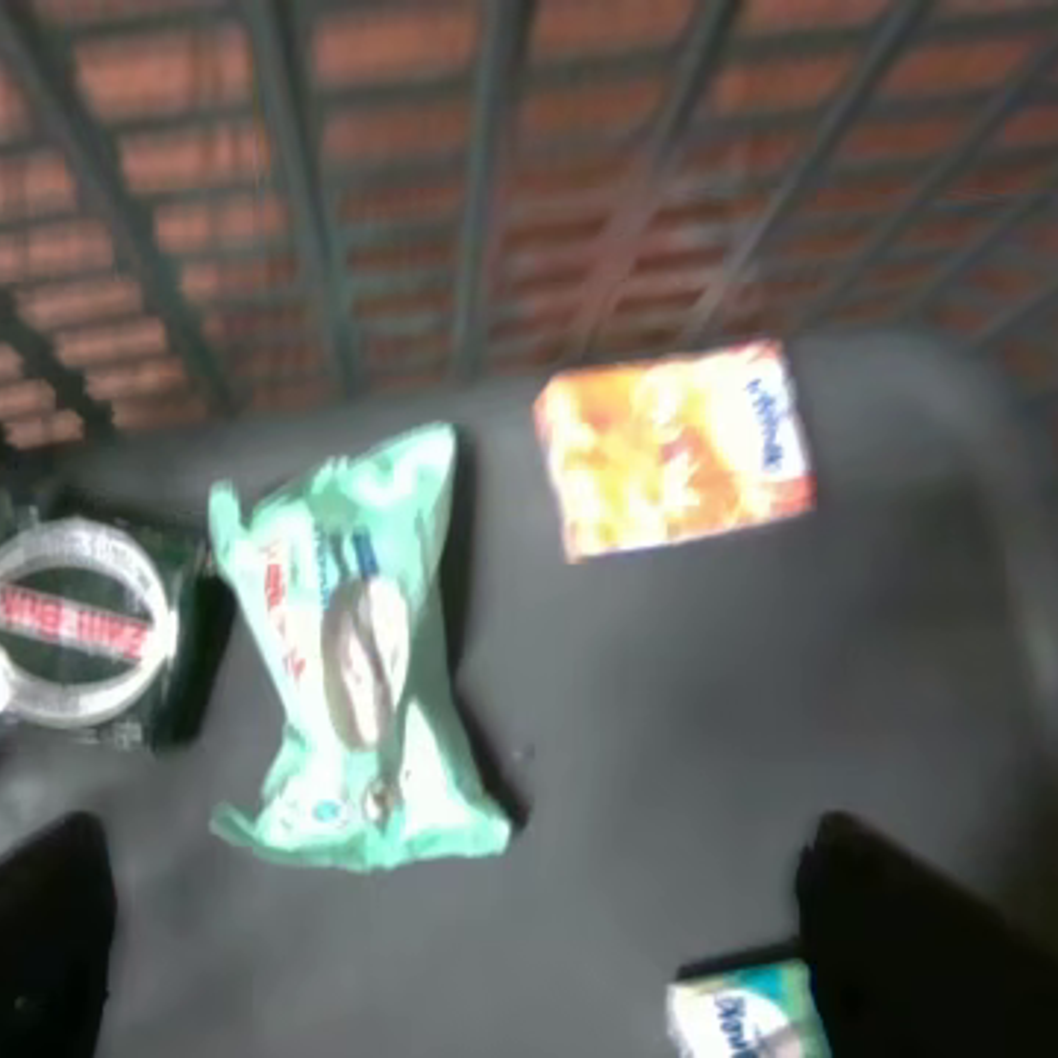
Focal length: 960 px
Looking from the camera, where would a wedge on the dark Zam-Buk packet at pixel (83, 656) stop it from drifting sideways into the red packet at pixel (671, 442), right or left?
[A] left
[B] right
[B]
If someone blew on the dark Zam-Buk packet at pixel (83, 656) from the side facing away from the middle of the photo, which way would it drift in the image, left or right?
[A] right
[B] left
[A]
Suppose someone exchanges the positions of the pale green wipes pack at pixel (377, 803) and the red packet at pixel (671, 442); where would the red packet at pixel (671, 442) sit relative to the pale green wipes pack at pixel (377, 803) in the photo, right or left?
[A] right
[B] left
[B]
